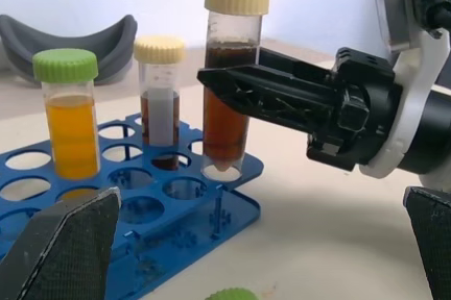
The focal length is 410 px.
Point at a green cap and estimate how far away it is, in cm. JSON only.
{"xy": [62, 65], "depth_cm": 22.6}
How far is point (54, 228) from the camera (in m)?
0.07
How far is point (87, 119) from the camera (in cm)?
24.9
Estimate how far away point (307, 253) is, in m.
0.27
